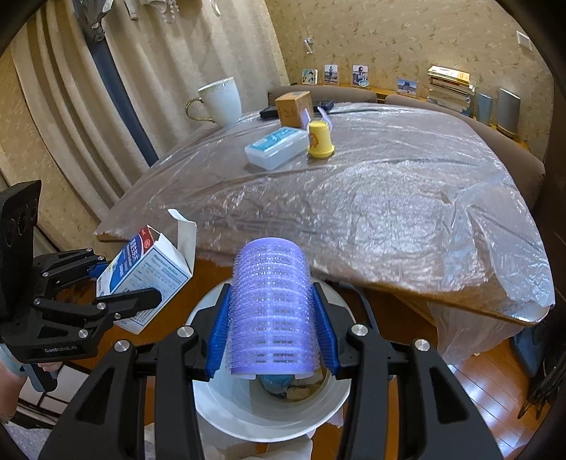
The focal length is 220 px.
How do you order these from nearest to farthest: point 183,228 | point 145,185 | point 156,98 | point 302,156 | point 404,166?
point 183,228, point 404,166, point 302,156, point 145,185, point 156,98

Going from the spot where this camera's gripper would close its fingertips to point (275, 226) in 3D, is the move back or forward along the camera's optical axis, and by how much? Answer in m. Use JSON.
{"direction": "forward", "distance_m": 0.073}

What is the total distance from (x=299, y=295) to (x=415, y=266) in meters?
0.103

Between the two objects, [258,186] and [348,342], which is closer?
[348,342]

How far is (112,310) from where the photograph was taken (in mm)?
112

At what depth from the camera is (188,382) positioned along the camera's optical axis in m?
0.054

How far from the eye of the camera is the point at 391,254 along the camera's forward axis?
0.149m

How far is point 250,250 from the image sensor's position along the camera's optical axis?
0.114 metres

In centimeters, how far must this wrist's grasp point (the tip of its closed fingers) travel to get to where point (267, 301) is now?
3.8

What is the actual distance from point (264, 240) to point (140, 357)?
0.272 feet

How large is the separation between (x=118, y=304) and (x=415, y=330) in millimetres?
993

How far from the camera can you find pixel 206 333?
0.252 ft

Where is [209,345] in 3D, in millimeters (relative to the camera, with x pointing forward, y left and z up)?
(71, 24, -40)

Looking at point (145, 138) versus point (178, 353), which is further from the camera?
point (145, 138)

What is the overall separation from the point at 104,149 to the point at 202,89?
1044mm

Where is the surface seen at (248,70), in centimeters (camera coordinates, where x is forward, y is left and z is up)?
(122.6, 17.4, 121.7)

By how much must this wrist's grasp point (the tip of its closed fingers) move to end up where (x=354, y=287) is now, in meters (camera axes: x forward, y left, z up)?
(0.020, -0.060, 0.000)

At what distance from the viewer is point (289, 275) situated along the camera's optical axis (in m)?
0.103

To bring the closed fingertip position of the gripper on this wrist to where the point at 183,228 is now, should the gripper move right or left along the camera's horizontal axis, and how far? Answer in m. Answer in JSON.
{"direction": "left", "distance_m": 0.069}

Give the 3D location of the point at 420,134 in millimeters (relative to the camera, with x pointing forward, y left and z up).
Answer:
(259, -237, 166)

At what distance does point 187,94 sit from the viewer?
1.087 meters

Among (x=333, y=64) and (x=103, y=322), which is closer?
(x=103, y=322)

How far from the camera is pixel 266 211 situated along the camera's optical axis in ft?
0.721

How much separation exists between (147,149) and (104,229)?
1099mm

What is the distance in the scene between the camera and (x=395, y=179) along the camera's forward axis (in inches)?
8.00

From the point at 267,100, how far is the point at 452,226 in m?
1.739

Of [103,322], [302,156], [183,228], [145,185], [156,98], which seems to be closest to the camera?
[103,322]
